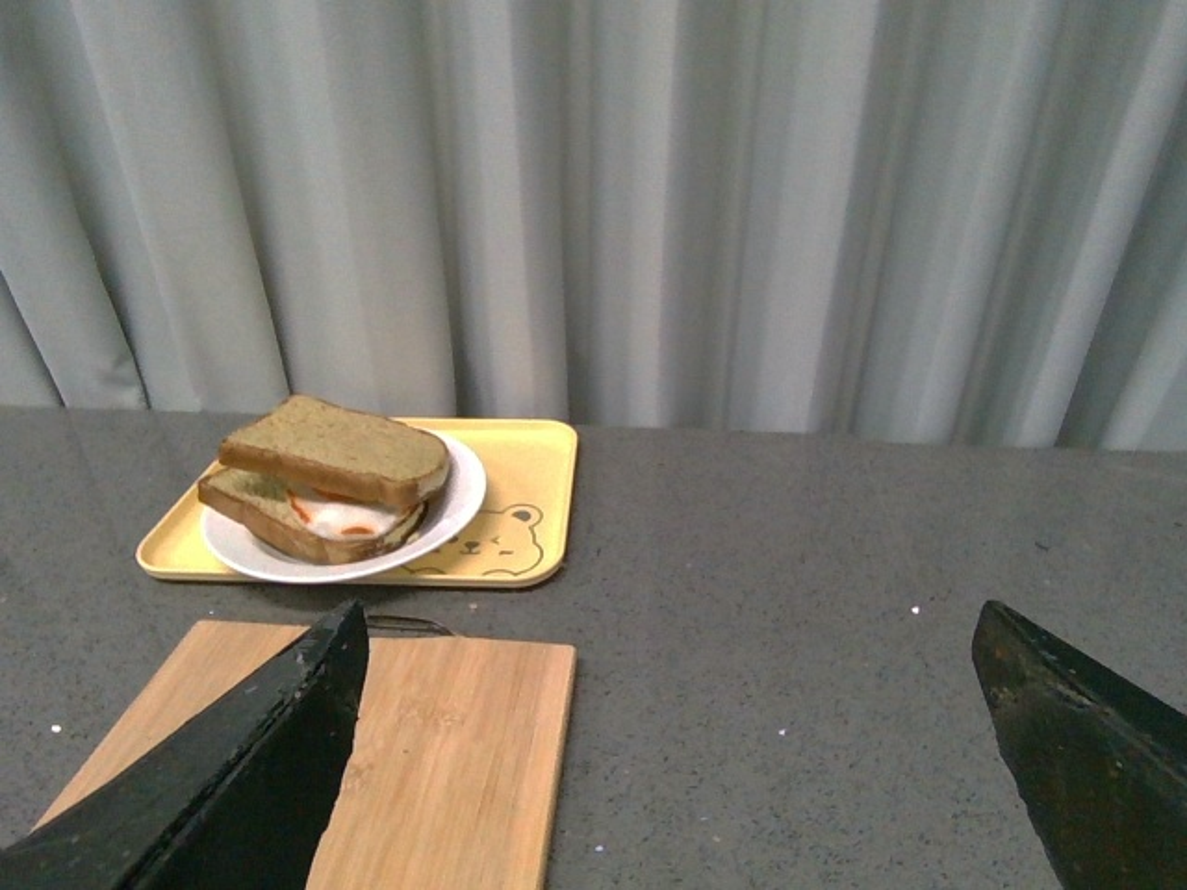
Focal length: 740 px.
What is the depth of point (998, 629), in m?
0.094
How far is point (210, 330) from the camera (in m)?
0.678
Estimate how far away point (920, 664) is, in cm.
45.0
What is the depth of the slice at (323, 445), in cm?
52.8
